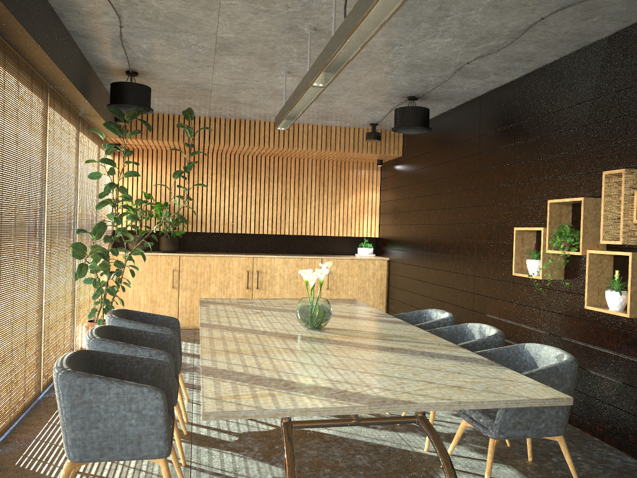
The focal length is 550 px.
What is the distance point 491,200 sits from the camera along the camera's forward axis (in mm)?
6614

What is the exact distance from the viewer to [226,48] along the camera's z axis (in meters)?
5.44

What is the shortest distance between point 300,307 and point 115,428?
1.75 metres

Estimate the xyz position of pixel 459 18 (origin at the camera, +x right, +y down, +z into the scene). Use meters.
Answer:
(1.16, -1.80, 4.52)

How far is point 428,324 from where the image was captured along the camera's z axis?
17.4 ft

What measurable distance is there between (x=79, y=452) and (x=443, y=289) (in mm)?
5731

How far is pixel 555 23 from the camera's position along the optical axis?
4564mm

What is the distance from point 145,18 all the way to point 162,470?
3.62m

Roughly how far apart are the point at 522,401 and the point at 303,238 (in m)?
8.00

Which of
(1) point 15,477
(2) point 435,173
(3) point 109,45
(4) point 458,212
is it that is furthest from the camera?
(2) point 435,173

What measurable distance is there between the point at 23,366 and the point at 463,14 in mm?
4786

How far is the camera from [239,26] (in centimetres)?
484

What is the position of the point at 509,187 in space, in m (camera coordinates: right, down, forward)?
(2.16, -0.59, 6.23)

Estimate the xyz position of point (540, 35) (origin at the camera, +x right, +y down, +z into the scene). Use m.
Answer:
(1.95, -1.78, 4.84)

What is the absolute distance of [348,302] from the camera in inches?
246

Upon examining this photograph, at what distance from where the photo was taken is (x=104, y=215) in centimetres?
879

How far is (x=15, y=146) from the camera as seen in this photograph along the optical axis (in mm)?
4461

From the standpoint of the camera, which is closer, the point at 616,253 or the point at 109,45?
the point at 616,253

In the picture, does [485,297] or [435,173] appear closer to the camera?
[485,297]

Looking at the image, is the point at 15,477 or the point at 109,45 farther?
the point at 109,45

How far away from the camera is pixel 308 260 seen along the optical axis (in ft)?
32.0

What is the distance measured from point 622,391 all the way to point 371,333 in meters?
2.14

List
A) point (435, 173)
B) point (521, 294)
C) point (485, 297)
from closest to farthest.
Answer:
point (521, 294)
point (485, 297)
point (435, 173)
